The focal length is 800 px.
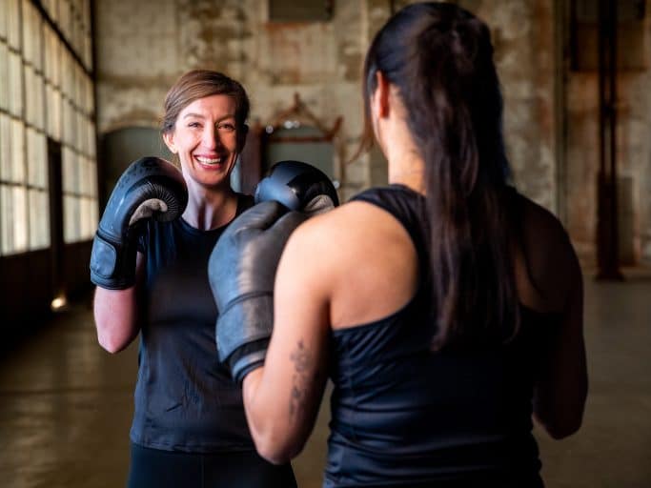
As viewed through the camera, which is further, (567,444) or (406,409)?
(567,444)

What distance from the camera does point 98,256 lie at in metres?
1.72

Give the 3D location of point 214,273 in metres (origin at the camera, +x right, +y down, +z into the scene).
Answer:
(-0.17, 0.05, 1.25)

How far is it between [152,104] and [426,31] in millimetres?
14223

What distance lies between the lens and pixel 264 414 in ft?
3.75

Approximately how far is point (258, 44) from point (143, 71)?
7.18 feet

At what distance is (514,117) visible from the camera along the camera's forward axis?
49.3ft

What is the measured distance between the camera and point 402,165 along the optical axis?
1.16 m

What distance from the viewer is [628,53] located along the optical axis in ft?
49.4

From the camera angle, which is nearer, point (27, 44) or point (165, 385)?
point (165, 385)

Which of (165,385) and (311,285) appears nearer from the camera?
(311,285)

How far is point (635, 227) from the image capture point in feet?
49.8

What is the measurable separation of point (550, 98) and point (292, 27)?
196 inches

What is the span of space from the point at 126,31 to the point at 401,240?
47.9 ft

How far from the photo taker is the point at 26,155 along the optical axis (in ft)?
27.3

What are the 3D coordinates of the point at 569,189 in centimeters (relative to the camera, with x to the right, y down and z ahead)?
(461, -104, 1518)

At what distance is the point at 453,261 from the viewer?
3.54 ft

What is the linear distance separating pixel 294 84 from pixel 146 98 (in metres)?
2.74

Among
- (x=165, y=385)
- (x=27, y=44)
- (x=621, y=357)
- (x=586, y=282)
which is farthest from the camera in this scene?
(x=586, y=282)

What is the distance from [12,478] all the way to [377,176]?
1161 cm

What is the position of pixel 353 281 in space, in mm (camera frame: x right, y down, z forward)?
(37, 50, 1063)

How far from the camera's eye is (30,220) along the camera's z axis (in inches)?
340

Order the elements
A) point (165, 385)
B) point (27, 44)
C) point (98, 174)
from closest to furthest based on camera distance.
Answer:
1. point (165, 385)
2. point (27, 44)
3. point (98, 174)
